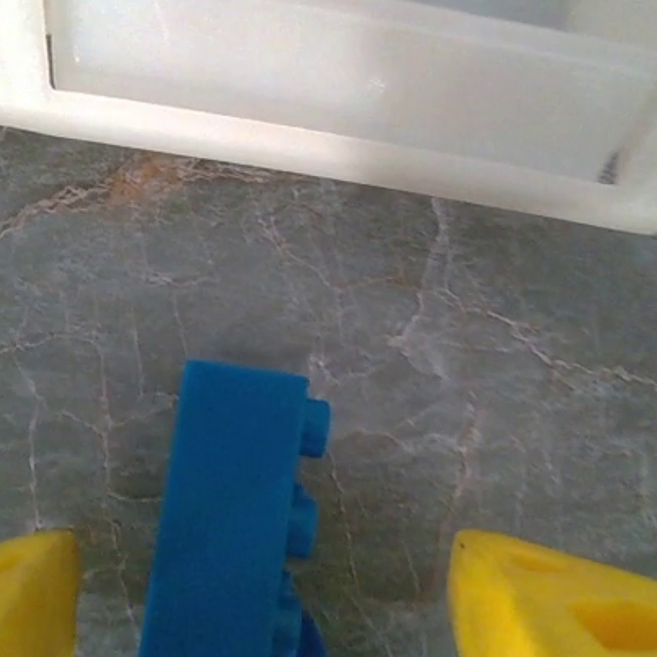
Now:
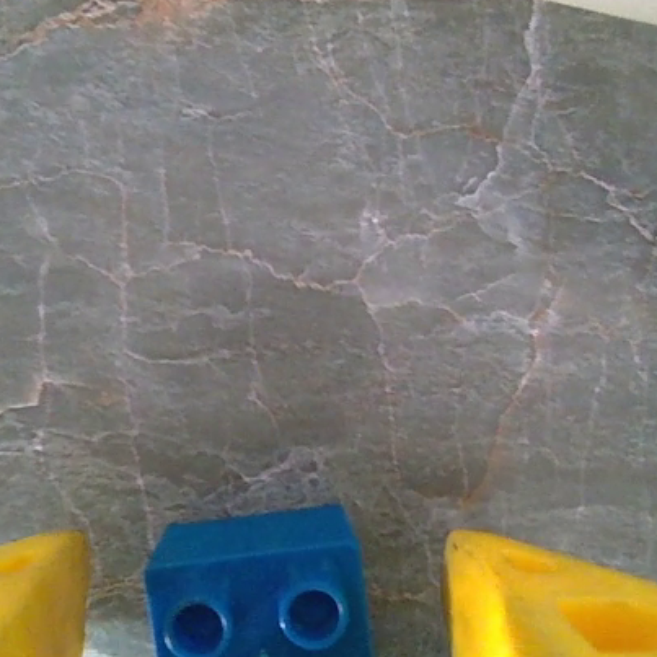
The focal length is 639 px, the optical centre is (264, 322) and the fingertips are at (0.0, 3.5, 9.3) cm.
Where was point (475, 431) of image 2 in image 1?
[421, 540]
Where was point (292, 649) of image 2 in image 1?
out of view
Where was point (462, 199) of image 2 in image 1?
[393, 340]
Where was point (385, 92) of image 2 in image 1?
[321, 254]
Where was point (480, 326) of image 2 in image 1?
[416, 448]
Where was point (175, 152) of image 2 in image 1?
[145, 315]
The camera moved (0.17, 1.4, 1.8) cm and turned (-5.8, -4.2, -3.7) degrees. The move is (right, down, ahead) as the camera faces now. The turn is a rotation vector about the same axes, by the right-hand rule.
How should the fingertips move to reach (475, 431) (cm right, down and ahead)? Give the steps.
In image 1: (421, 540)
Lens distortion: small
Without the rotation = (421, 540) rotated by (5.8, 4.2, 3.7) degrees = (454, 484)
Parallax in y = 484 − 431 = 53 px
Pixels from centre = 484 − 322 = 162 px
Depth = (focal length × move down − pixels from centre × move ahead) ÷ parallax = (639 × 1.4 − 162 × 1.8) ÷ 53 = (894.6 − 291.6) ÷ 53 = 603 ÷ 53 = 11.4 cm
Right of the camera = (x − centre x) × depth ÷ focal length = (475 − 264) × 11.4 ÷ 639 = 3.8 cm
Down from the camera = (y − centre y) × depth ÷ focal length = (431 − 322) × 11.4 ÷ 639 = 1.9 cm
From the fingertips = (right, down, depth) − fingertips = (3.8, 1.9, 11.4) − (0.0, 3.5, 9.3) = (3.8, -1.6, 2.1) cm
Between the fingers? no
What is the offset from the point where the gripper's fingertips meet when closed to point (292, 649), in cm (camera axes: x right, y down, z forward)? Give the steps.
In image 1: out of view, so can't triangulate
Estimated depth ≈ 8.9 cm
Right of the camera = (x − centre x) × depth ÷ focal length = (292 − 264) × 8.9 ÷ 639 = 0.4 cm
Down from the camera = (y − centre y) × depth ÷ focal length = (649 − 322) × 8.9 ÷ 639 = 4.6 cm
From the fingertips = (right, down, depth) − fingertips = (0.4, 4.6, 8.9) − (0.0, 3.5, 9.3) = (0.4, 1.1, -0.4) cm
Between the fingers? yes
